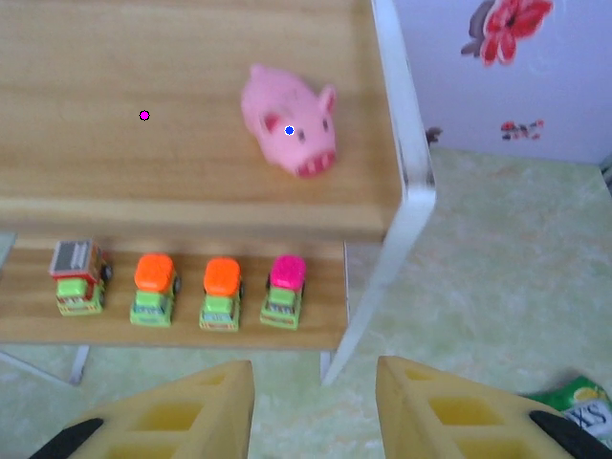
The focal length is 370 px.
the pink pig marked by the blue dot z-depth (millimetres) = 139
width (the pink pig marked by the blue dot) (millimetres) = 41
